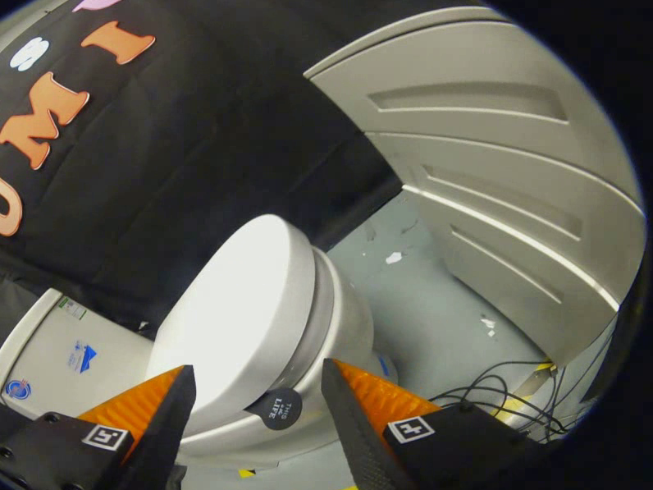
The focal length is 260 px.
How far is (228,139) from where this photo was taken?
934 mm

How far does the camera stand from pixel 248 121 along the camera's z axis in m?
0.932

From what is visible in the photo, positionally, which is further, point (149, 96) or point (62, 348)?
point (149, 96)

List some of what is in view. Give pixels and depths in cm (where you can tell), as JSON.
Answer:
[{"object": "toilet", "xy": [331, 325], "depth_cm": 28.2}, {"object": "ribbed grey wall panel", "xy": [512, 203]}, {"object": "cistern", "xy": [69, 358], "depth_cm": 29.0}]

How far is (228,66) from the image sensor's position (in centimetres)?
77.5

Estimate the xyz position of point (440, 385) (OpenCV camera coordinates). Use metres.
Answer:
(0.294, 0.355, 0.488)

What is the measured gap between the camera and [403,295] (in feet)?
2.541

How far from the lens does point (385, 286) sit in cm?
84.5

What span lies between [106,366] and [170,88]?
3.643 ft

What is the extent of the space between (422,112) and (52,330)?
2.545 ft

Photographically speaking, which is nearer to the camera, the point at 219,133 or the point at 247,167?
the point at 219,133

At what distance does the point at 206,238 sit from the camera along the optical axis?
3.587 ft

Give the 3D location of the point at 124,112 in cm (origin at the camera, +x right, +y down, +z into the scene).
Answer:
(-73.7, -63.7, 67.9)

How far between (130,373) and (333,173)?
1.155 metres

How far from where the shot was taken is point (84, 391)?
260 mm

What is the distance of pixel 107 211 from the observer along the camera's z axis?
83.2 centimetres

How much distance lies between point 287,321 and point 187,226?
976 mm

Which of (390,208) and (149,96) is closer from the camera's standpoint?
(149,96)
